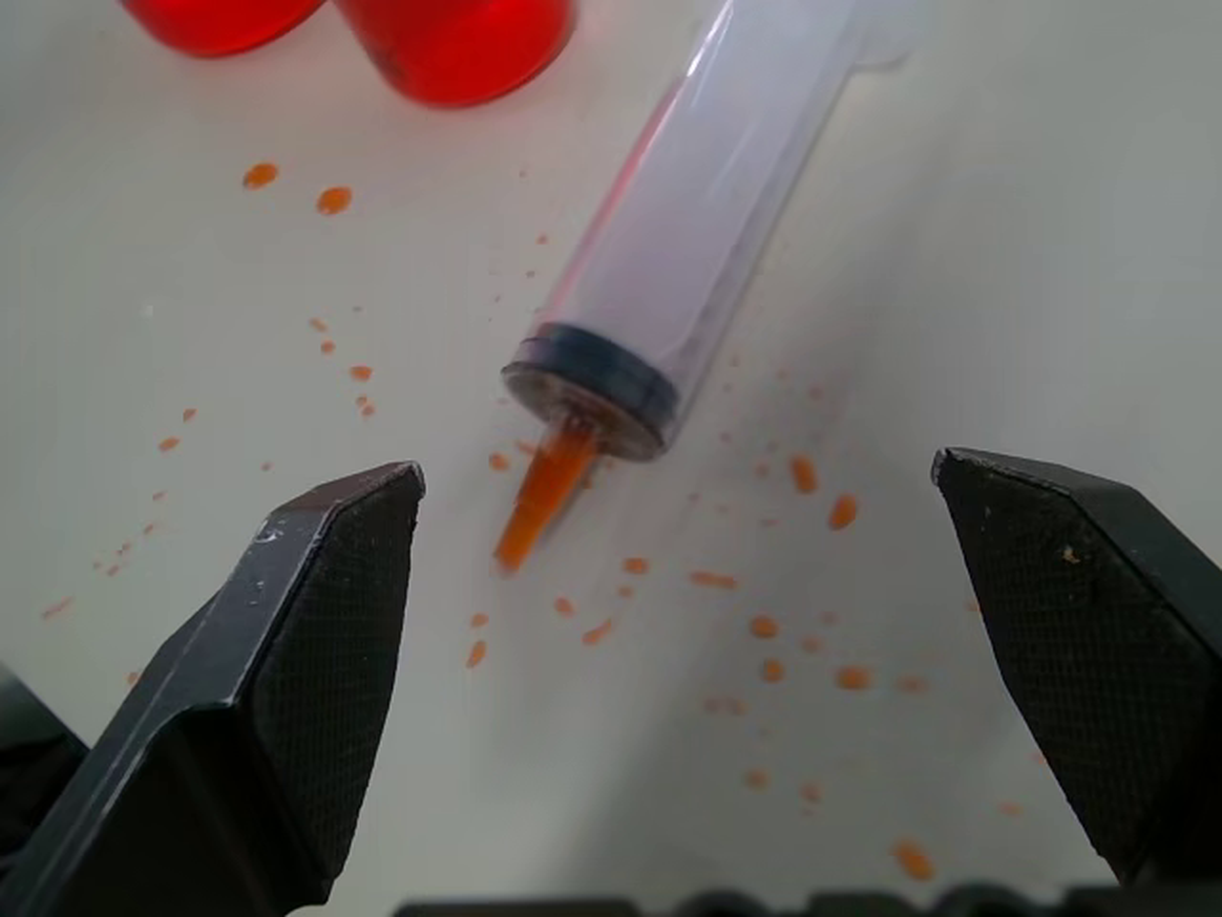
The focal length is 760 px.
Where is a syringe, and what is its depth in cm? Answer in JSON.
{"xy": [613, 362], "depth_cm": 15.4}
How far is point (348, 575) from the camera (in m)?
0.076
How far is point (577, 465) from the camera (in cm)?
16.5
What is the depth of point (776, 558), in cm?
15.1
